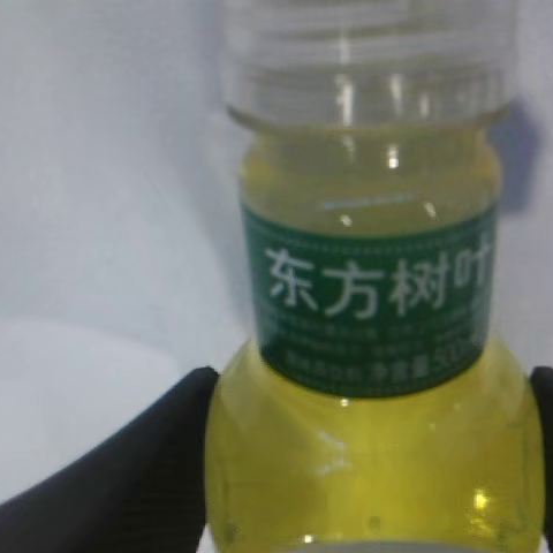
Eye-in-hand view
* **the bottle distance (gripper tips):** 3.9 cm
